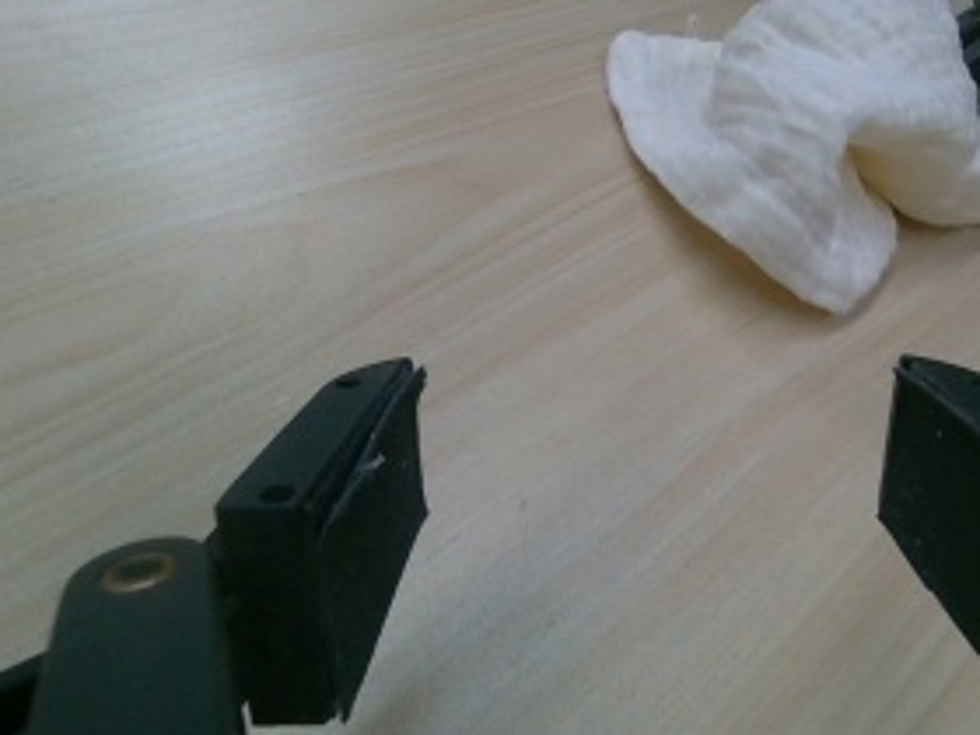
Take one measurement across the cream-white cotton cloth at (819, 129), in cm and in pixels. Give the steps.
Real size ≈ 9.2 cm
Endpoints: (682, 198), (960, 59)
Size in pixels = √((960 - 682)² + (198 - 59)²) = 311 px
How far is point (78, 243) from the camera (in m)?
0.17
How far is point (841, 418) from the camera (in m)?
0.19
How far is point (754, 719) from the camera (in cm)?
13.8
